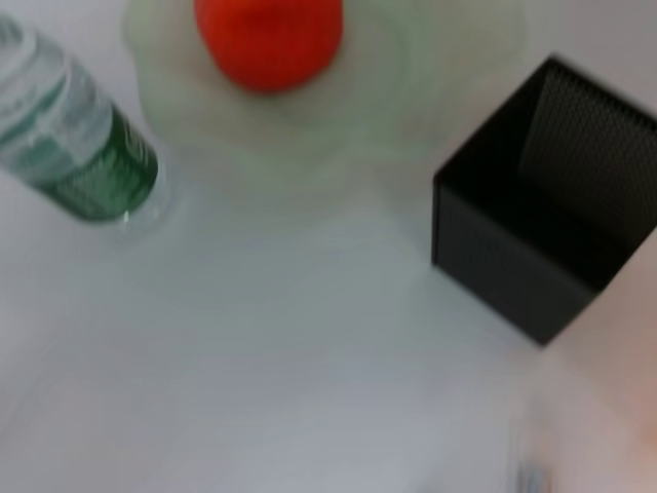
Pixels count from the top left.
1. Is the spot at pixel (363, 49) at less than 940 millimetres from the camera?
yes
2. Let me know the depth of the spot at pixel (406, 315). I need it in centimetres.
32.4
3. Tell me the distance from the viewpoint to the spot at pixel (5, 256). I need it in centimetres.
36.7
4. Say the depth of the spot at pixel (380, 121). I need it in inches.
14.4
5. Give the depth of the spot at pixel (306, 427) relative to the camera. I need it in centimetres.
31.0
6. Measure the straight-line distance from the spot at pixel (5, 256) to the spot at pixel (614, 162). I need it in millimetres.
329
